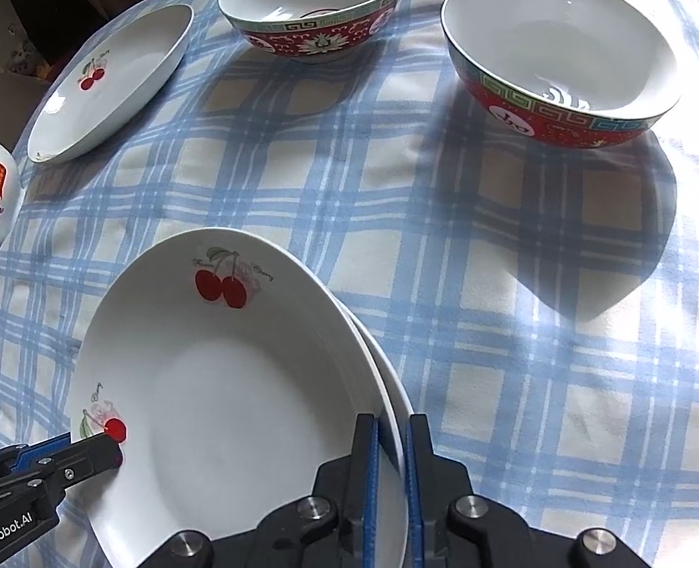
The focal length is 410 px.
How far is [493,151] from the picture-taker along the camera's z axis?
0.580ft

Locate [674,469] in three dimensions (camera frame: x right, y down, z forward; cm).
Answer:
(13.0, 7.2, 11.5)

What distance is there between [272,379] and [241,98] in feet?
0.561

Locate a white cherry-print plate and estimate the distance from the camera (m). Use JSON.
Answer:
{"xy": [231, 385], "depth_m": 0.164}

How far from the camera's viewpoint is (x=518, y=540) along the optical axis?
0.061m

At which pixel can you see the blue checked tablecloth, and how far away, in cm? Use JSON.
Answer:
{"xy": [524, 292], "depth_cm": 15.6}

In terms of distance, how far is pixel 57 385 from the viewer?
0.731ft

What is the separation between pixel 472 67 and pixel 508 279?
0.087m

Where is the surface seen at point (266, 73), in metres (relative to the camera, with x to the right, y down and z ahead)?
(-0.055, -0.134, 0.235)

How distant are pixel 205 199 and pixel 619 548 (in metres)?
0.233

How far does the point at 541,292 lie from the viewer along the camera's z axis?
0.155m

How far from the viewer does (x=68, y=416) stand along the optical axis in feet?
0.682

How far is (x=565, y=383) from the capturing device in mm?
141

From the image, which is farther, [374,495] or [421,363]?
[421,363]

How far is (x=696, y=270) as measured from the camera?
13.3 centimetres

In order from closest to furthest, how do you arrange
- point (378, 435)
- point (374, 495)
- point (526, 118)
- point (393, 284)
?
1. point (374, 495)
2. point (378, 435)
3. point (526, 118)
4. point (393, 284)

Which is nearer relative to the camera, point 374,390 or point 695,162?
point 374,390

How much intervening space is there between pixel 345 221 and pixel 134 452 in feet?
0.507

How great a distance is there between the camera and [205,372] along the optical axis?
17.1 centimetres
